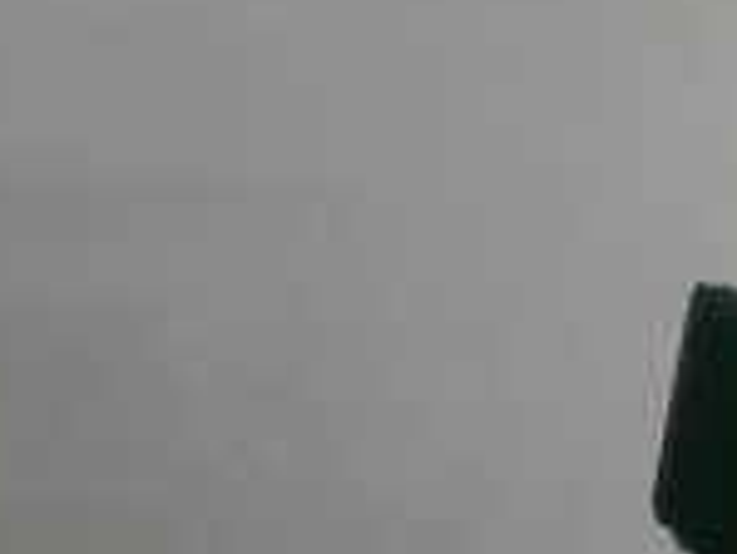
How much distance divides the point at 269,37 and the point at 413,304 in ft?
0.24

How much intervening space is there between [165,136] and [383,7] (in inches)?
2.98

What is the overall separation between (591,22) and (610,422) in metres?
0.12

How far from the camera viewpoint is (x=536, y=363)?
0.21m

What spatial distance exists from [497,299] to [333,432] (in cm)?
5.0

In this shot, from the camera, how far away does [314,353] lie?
19.7 centimetres

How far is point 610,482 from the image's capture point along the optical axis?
8.05 inches

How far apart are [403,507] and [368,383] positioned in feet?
0.08

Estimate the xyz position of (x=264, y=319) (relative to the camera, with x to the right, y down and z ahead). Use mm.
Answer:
(-19, 8, 198)

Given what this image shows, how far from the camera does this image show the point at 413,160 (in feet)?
0.78

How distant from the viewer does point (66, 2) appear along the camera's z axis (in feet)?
0.76

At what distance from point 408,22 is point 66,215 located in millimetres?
108

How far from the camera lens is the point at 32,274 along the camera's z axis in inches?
7.25

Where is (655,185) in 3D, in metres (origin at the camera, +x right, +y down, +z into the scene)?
(0.061, -0.020, 0.261)

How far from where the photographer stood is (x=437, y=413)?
7.84 inches

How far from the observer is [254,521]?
173 mm

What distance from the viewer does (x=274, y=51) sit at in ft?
0.80

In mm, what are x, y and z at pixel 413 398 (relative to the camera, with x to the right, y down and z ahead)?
(7, 22, 199)
